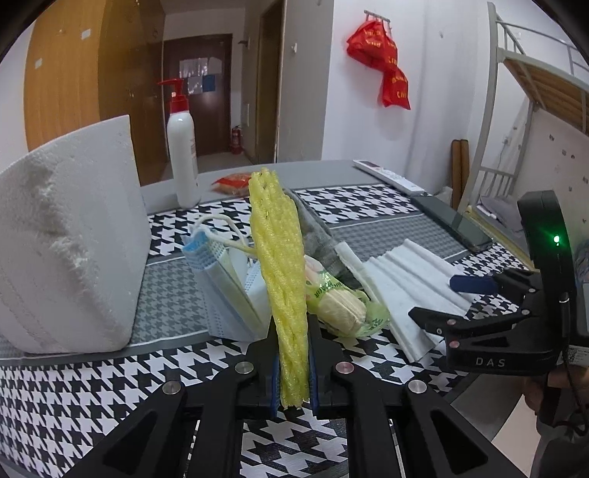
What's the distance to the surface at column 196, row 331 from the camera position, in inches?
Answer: It's roughly 6.6 inches from the lens.
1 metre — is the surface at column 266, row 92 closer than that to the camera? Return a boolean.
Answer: false
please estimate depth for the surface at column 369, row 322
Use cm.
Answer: The surface at column 369, row 322 sits about 14.6 centimetres away.
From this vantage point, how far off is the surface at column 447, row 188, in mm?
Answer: Estimated at 1821 millimetres.
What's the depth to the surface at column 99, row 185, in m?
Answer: Maybe 0.129 metres.
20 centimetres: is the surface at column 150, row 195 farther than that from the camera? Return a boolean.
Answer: true
